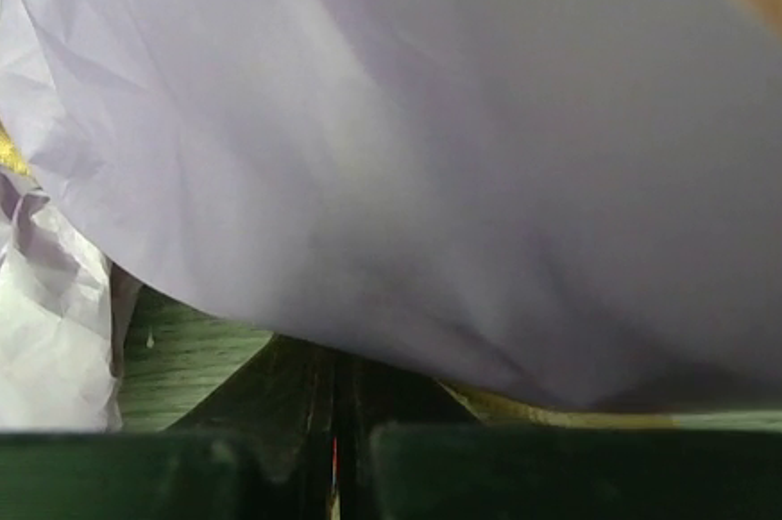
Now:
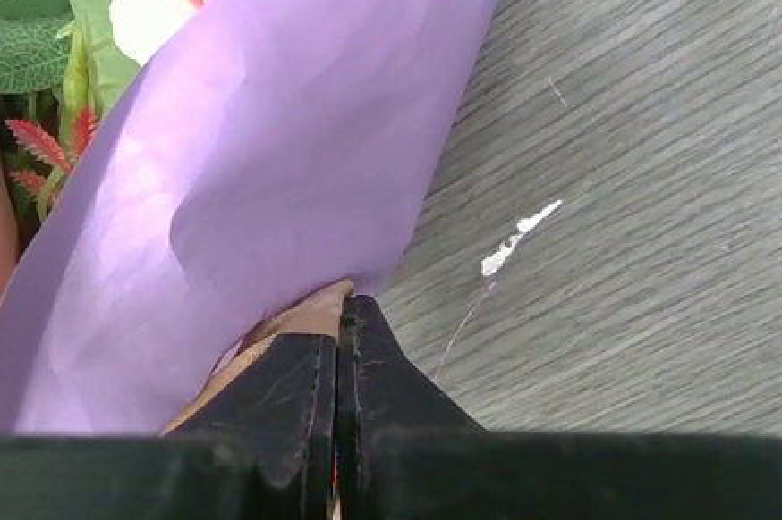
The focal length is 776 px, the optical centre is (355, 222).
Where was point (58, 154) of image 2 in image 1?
out of view
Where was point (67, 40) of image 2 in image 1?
out of view
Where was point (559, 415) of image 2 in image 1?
out of view
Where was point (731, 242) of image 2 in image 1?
out of view
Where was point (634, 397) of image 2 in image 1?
out of view
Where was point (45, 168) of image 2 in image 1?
out of view
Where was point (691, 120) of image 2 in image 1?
out of view
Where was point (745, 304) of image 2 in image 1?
out of view
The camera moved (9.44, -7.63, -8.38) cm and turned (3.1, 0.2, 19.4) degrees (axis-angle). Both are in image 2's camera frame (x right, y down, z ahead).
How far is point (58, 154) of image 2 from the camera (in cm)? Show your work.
In image 1: out of view, so can't triangulate
Depth by eye ≈ 18.5 cm
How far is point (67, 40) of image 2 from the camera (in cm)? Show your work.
In image 1: out of view, so can't triangulate
Depth by eye ≈ 17.8 cm
